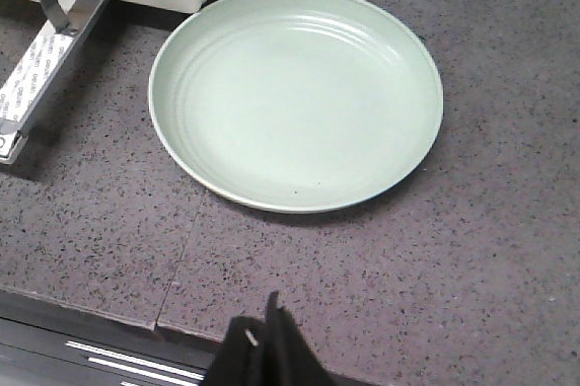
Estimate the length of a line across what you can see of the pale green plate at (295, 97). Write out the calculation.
True size ≈ 19.6 cm
Opposite edges: (149, 99), (442, 99)
Apparent size = 442 - 149 = 293 px
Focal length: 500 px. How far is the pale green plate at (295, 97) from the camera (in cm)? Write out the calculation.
Distance = focal length × true size / apparent size = 500 × 19.6 / 293 = 33.4 cm
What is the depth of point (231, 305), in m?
0.296
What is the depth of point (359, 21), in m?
0.382
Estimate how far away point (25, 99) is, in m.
0.320
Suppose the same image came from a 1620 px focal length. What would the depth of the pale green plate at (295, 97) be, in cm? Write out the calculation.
Distance = focal length × true size / apparent size = 1620 × 19.6 / 293 = 108.4 cm
